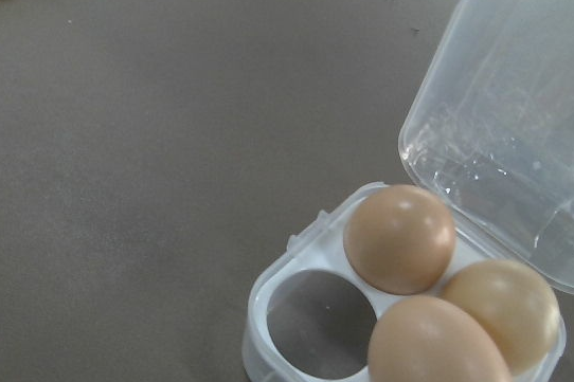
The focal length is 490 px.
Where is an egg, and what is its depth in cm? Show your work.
Position in the image: (399, 233)
Edge pixels: (363, 277), (441, 199)
Apparent size = √((441 − 363)² + (277 − 199)²) = 110 px
Real size ≈ 4.2 cm
Distance from the camera = focal length × real size / apparent size = 490 × 4.2 / 110 = 18.7 cm
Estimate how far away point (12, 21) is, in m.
0.273
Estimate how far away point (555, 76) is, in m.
0.237
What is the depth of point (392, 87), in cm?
32.3
